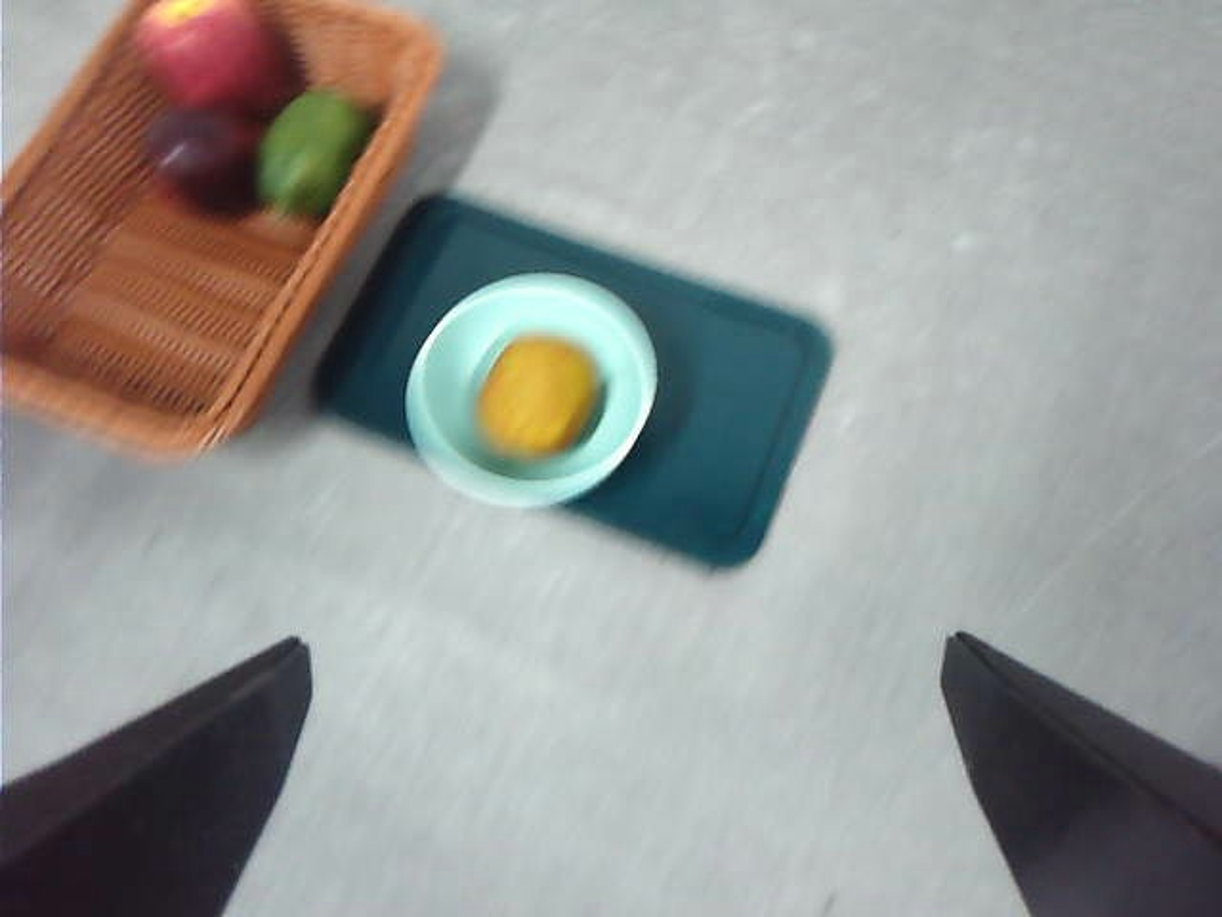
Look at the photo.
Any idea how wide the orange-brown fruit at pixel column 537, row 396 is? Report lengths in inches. 2.3 inches
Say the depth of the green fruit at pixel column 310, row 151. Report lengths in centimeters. 47.7 centimeters
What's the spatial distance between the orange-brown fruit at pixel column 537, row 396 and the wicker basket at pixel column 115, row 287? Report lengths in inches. 10.7 inches
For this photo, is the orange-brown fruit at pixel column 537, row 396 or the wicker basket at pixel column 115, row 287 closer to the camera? The orange-brown fruit
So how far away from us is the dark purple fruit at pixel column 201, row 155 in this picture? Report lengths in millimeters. 472 millimeters
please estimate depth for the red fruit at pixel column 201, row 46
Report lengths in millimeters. 484 millimeters
